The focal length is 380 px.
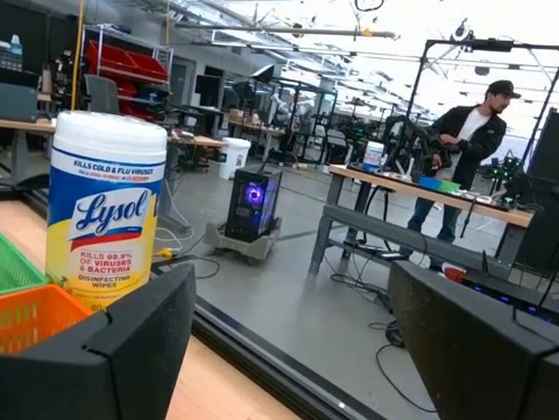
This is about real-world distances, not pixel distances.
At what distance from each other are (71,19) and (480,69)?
413.3cm

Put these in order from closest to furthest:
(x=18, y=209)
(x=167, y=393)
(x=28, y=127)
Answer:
1. (x=167, y=393)
2. (x=18, y=209)
3. (x=28, y=127)

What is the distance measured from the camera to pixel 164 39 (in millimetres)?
4873

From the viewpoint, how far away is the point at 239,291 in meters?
2.309

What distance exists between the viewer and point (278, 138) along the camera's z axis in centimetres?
512.2

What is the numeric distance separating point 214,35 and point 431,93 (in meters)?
2.915

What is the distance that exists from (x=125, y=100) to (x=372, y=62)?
3048 millimetres

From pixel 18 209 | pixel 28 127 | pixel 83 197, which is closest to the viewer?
pixel 83 197

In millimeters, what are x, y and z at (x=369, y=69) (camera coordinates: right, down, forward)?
(1139, -1785, 4879)

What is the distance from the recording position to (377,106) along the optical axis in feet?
16.158

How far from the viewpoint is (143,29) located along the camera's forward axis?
471.3 cm

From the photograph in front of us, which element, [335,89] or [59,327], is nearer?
[59,327]

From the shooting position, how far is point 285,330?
6.638 feet

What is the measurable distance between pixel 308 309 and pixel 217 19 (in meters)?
4.219

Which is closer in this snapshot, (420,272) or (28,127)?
(420,272)

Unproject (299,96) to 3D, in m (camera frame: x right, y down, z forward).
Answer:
(0.262, -1.511, 5.057)

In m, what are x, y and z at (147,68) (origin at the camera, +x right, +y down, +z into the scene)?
(-1.469, -1.568, 4.084)

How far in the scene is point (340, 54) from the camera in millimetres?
4842

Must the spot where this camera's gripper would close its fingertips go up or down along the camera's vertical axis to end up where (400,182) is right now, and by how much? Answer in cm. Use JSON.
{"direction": "up", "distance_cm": 15.9}

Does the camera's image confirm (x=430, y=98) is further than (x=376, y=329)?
Yes

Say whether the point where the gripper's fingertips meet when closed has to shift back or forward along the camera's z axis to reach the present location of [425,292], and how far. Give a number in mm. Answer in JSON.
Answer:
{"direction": "back", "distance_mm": 21}

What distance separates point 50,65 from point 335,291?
348.1 centimetres

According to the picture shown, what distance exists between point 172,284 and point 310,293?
2.491m

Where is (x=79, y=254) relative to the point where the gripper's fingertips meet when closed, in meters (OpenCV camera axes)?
(-0.191, 0.023, 0.231)

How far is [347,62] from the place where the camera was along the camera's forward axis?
495.3 cm

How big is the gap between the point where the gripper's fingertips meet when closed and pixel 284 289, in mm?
2408

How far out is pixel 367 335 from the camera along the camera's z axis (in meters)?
2.165
